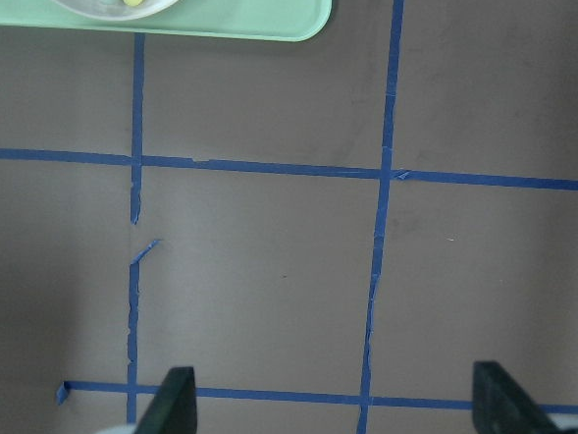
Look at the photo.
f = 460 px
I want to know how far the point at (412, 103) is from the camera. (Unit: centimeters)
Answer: The point at (412, 103) sits about 43.7 centimeters away.
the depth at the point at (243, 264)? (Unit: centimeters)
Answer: Its depth is about 46.3 centimeters.
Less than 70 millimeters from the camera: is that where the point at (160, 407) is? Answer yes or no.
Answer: no
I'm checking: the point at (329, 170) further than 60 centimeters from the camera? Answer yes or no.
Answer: no
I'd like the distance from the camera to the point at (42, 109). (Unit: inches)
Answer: Approximately 17.3 inches.
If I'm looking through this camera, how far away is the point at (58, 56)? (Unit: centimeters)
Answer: That's 43.3 centimeters.
